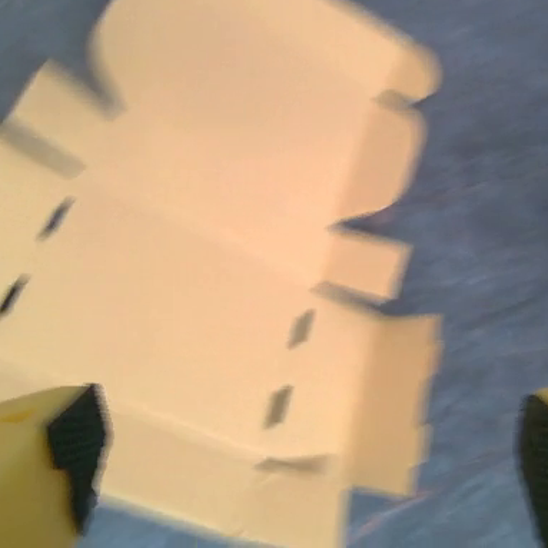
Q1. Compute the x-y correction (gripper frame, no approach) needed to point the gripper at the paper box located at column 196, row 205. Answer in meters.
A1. It's 0.07 m to the left and 0.07 m down in the gripper's frame.

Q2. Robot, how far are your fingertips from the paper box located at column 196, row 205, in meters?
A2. The gap is 0.24 m.

